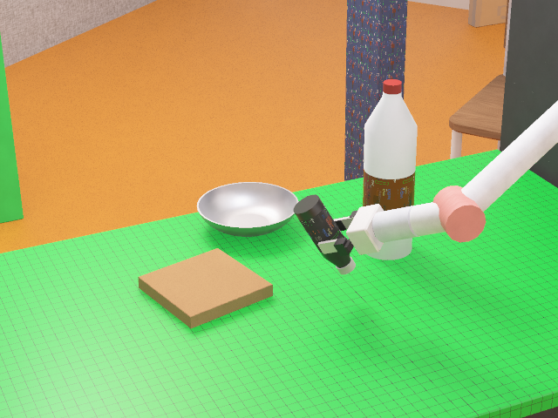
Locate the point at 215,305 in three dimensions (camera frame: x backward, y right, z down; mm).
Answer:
(-1831, -100, 153)

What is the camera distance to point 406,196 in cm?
195.4

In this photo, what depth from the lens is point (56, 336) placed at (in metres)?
1.797

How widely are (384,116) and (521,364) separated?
46.4 cm

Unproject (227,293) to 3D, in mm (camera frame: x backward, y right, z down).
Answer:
(-1861, -82, 137)

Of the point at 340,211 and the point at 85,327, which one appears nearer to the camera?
the point at 85,327

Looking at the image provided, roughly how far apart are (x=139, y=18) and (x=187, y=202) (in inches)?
76.73

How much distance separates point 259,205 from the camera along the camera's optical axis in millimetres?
2169

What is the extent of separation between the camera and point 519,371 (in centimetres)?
169.8

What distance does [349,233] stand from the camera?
1.766 metres

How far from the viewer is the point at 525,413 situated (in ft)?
5.395

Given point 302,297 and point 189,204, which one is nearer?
point 302,297

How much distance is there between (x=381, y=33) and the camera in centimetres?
316.6

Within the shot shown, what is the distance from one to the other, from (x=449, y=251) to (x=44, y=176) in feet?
6.922

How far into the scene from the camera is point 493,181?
1687 millimetres

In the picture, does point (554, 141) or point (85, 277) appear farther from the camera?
point (85, 277)

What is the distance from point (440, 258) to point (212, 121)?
2.328 meters
